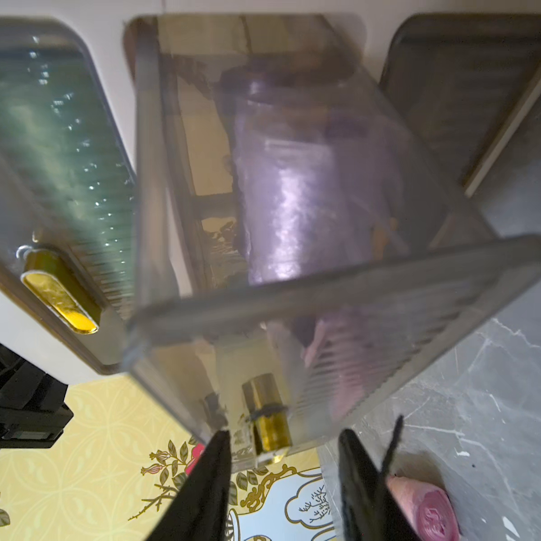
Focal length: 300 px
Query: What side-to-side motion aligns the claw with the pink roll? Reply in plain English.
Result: It comes to 107 mm right.
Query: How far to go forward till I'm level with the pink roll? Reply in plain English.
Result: 68 mm along the approach axis.
